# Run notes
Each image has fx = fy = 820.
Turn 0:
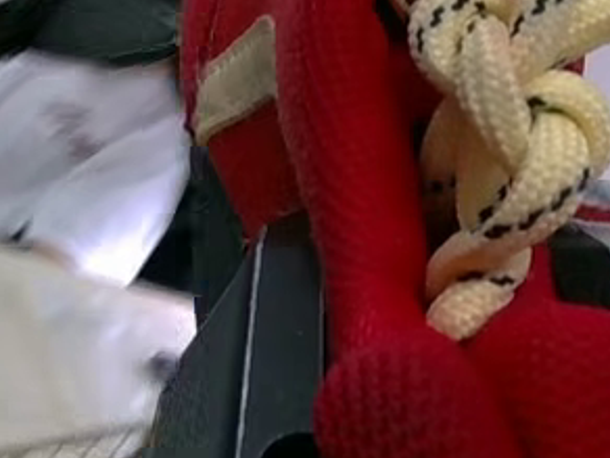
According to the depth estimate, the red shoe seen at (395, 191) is 2.8 inches from the camera.
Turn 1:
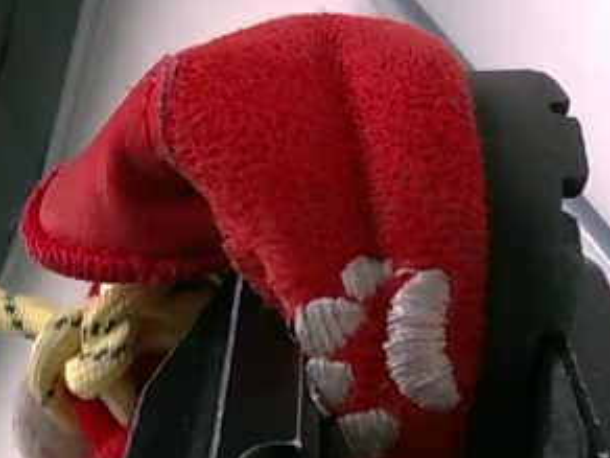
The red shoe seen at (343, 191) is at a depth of 2.6 inches.
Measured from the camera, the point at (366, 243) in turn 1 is 2.6 inches away.
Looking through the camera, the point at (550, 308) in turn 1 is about 2.8 inches away.
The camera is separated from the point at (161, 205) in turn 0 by 38.9 inches.
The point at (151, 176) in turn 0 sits 38.6 inches from the camera.
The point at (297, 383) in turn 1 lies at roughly 2.5 inches from the camera.
